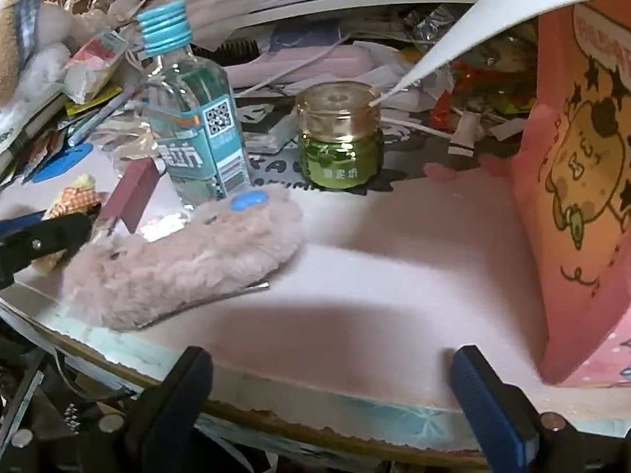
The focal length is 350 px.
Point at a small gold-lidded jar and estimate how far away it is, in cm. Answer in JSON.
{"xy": [341, 143], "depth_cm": 17.0}
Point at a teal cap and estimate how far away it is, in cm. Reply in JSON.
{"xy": [165, 29], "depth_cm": 10.6}
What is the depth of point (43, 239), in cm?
13.7
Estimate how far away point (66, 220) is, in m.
0.148
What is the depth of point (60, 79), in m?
0.268
